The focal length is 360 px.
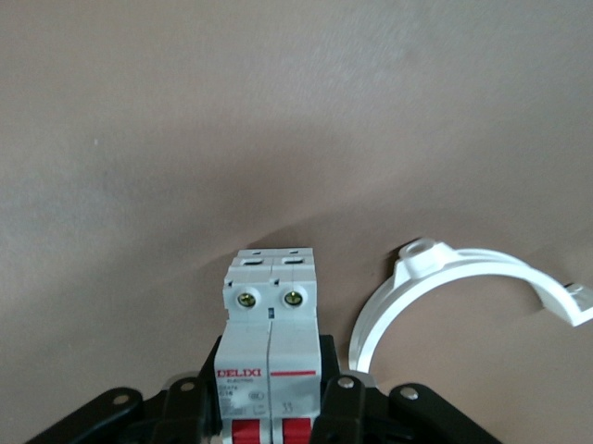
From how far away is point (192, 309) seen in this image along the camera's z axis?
188 mm

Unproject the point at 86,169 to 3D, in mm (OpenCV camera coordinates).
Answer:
(-98, -25, 165)

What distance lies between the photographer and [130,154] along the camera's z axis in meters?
0.164

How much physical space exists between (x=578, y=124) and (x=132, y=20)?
0.211 m

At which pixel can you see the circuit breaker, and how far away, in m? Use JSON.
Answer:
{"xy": [271, 325], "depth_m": 0.136}

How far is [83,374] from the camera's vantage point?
195 millimetres

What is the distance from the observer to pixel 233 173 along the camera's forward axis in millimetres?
170

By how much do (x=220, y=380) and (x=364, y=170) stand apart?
0.363 ft

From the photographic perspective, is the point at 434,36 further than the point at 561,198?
No

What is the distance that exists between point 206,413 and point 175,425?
17mm

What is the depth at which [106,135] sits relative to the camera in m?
0.162

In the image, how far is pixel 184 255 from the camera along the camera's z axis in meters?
0.179

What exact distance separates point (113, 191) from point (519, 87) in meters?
0.197

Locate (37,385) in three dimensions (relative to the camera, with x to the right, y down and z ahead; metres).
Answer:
(-0.143, 0.089, 0.195)

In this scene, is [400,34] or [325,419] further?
[400,34]

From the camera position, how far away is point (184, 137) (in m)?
0.164

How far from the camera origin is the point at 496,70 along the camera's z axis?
163 mm

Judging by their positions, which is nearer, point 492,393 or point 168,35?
point 168,35
